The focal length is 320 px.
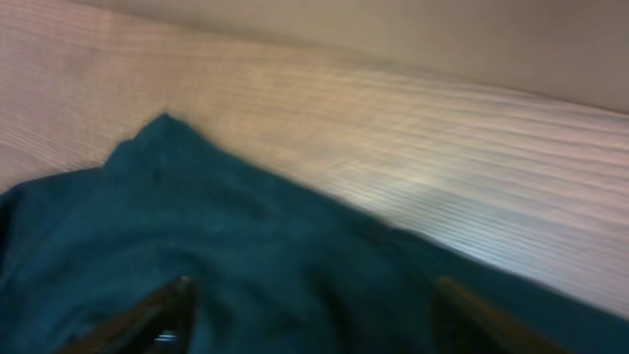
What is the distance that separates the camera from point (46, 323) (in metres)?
0.224

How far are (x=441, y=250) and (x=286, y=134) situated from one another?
0.422 feet

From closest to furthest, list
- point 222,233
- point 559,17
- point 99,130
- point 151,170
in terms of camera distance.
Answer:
point 559,17, point 222,233, point 151,170, point 99,130

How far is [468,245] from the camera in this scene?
0.599 ft

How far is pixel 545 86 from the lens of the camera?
18.9 cm

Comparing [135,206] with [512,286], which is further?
[135,206]

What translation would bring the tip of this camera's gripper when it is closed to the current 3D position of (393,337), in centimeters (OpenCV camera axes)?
(4.5, 5.5, 8.0)

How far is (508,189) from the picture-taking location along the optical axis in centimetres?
18.7

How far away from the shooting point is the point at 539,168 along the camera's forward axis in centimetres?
18.6

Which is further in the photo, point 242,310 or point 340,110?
point 340,110

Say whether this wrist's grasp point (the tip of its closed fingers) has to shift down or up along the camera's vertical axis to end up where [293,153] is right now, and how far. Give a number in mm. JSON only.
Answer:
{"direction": "up", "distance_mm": 50}

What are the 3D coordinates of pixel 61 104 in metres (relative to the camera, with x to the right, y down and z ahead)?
(-0.237, -0.067, 0.299)

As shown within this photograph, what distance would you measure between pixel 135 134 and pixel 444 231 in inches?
9.82

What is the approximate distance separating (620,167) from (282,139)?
0.665ft

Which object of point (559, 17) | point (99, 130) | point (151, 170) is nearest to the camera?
point (559, 17)

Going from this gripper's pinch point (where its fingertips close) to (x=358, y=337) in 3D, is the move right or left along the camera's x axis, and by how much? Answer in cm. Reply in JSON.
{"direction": "right", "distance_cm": 2.6}

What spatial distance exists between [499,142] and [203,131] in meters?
0.209

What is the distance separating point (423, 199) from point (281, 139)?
0.347ft

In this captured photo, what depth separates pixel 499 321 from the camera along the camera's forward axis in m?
0.065

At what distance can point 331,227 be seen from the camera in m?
0.203

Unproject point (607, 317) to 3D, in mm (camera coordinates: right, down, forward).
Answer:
(147, 70, 158)

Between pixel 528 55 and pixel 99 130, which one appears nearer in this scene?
pixel 528 55

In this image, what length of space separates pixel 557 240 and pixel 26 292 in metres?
0.357

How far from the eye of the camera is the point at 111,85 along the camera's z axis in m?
0.291

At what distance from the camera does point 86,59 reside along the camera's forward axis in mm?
310

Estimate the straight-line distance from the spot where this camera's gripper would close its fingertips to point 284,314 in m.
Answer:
0.111

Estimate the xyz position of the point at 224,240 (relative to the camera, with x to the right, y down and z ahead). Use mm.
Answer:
(-59, 44, 216)
